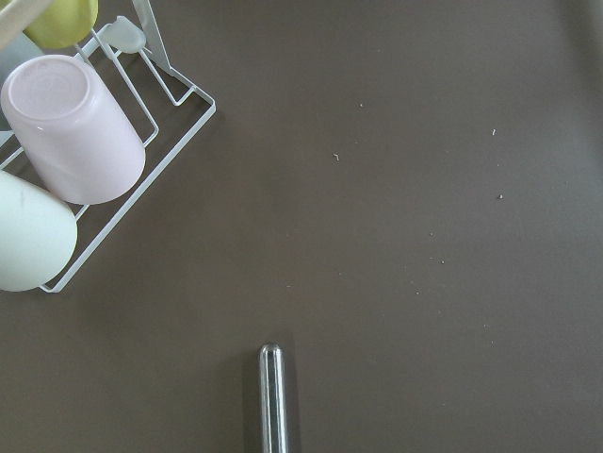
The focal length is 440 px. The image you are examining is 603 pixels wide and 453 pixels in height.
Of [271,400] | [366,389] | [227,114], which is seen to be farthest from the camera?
[227,114]

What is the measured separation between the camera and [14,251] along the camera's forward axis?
0.26 meters

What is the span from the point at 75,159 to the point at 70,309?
17.0 cm

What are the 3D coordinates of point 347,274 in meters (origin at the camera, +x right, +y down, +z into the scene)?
(0.044, 0.044, 0.423)

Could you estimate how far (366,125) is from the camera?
0.45m

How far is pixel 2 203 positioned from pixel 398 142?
34.9 cm

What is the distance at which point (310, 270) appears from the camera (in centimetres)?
41.9

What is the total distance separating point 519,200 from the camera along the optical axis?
18.19 inches

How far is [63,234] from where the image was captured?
29.8 cm

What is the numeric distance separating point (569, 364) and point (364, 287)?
8.77 inches

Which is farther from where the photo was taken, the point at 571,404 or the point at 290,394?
the point at 571,404

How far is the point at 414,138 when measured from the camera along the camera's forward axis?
45.8cm

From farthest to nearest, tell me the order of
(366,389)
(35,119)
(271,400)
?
(366,389), (271,400), (35,119)

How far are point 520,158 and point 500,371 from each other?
223 millimetres

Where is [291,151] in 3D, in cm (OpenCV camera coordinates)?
(-1.0, -7.7, 43.8)

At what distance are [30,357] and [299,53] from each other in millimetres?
382

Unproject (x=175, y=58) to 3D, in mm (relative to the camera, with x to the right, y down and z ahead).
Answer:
(-127, -170, 440)

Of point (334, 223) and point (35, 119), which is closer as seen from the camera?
point (35, 119)

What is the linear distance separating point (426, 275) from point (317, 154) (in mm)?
161

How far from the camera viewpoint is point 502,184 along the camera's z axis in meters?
0.46

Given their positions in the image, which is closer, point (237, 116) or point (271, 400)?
point (271, 400)

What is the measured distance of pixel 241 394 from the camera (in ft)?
1.28

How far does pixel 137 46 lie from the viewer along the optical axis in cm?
26.8
